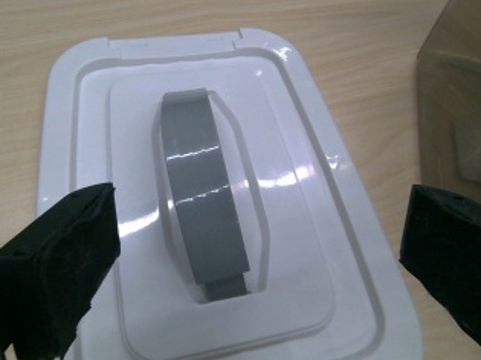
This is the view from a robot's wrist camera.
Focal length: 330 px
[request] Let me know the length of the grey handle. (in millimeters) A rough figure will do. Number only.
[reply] 99
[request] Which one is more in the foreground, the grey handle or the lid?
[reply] grey handle
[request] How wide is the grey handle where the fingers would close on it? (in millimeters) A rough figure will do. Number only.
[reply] 24
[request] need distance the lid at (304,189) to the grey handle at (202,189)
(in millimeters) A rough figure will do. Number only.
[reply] 70
